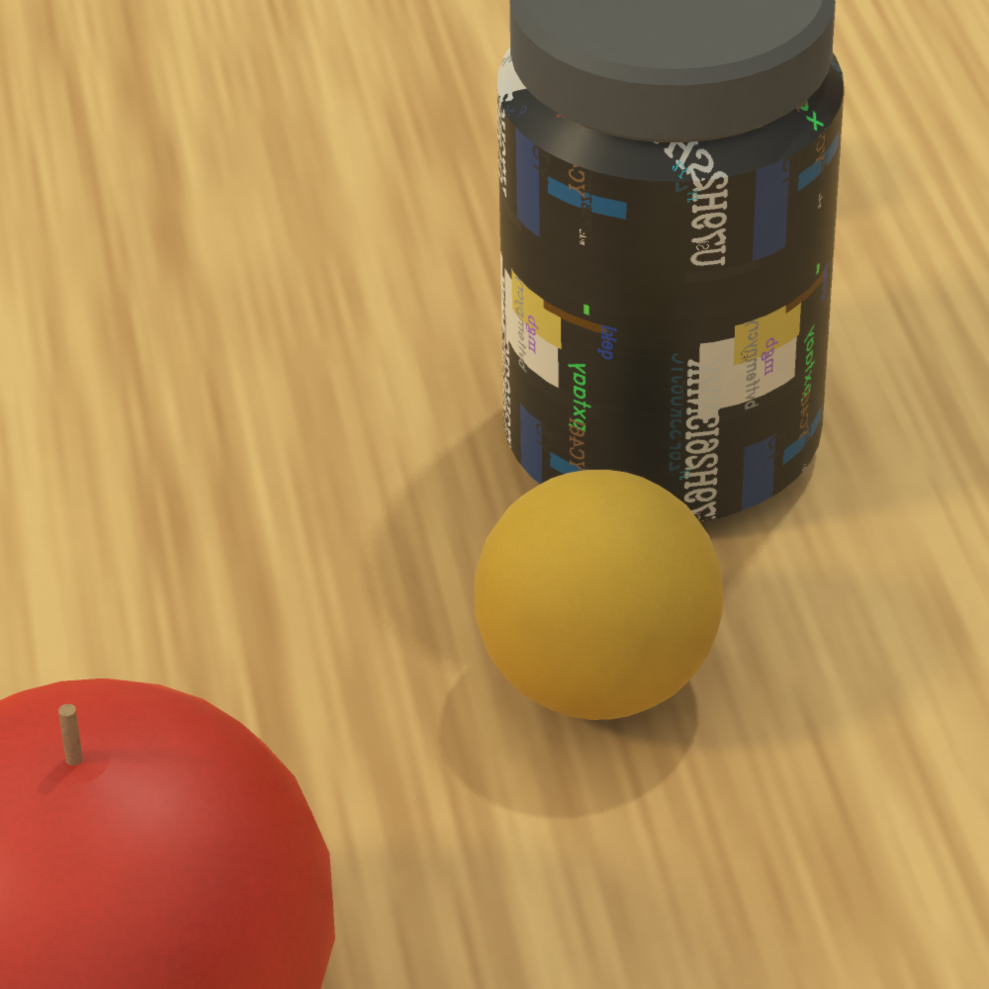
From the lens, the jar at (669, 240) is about 557 mm away.
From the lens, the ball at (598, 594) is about 540 mm away.
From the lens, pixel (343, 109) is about 715 mm away.
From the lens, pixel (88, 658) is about 583 mm away.
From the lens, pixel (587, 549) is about 542 mm away.
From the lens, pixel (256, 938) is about 467 mm away.
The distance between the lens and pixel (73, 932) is 457 mm.
